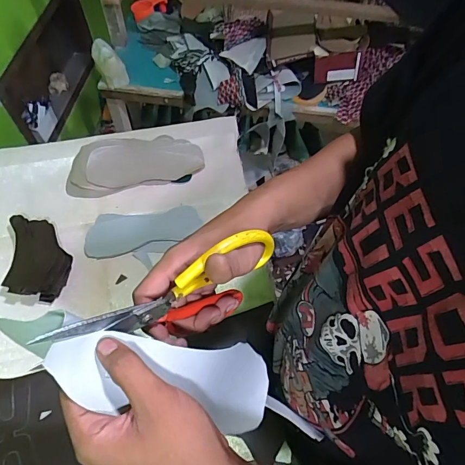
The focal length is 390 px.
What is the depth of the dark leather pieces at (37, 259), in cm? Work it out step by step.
Edges: (42, 219), (42, 302)
Actual size across the line of sight: about 16.8 cm
Size in pixels = 302 - 219 = 83 px
Depth = focal length * actual size / size in pixels = 390 * 16.8 / 83 = 78.9 cm
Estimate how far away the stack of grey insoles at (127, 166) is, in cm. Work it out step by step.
Edges: (67, 179), (203, 154)
Actual size across the line of sight: about 32.9 cm
Size in pixels = sqrt((203 - 67)^2 + (179 - 154)^2) = 138 px
Depth = focal length * actual size / size in pixels = 390 * 32.9 / 138 = 93.0 cm
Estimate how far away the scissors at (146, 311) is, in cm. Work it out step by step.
Edges: (58, 341), (267, 232)
Actual size across the line of sight: about 19.4 cm
Size in pixels = sqrt((267 - 58)^2 + (341 - 232)^2) = 236 px
Depth = focal length * actual size / size in pixels = 390 * 19.4 / 236 = 32.1 cm
